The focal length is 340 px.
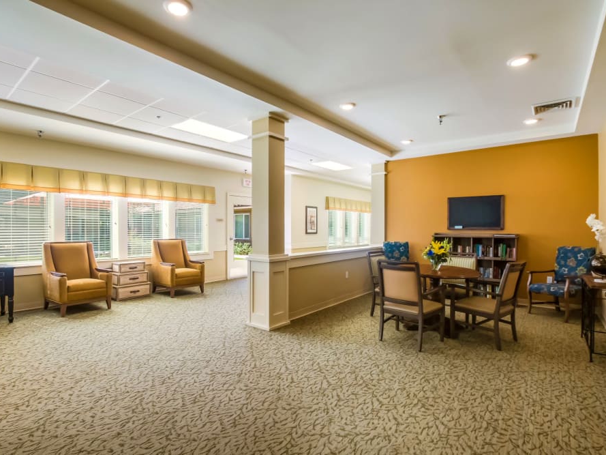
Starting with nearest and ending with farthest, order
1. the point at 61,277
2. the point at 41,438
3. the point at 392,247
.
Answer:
the point at 41,438 → the point at 61,277 → the point at 392,247

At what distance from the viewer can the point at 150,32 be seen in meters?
2.72

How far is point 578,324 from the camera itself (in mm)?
4439

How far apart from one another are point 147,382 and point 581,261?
579cm

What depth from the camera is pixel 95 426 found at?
2.19m

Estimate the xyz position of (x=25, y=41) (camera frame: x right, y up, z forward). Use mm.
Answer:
(-2168, 1448, 2593)

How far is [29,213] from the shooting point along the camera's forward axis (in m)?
5.35

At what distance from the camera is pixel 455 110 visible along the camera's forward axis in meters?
4.46

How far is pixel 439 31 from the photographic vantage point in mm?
2710

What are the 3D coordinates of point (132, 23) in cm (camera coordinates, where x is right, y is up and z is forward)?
(-133, 159, 260)

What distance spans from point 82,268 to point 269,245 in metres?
3.56

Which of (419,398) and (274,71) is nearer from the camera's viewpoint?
(419,398)

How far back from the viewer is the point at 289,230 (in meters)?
9.23

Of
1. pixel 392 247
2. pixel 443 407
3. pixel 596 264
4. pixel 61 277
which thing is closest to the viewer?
pixel 443 407

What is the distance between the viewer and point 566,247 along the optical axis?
16.6 ft

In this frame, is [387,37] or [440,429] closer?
[440,429]

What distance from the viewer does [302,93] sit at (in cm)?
396

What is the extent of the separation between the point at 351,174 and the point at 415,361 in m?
6.73

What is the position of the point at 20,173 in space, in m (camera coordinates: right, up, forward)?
(-4.35, 0.83, 5.11)

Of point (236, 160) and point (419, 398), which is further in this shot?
point (236, 160)

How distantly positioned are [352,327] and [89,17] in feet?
13.2

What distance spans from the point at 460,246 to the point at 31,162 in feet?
23.8

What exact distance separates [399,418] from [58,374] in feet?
9.53
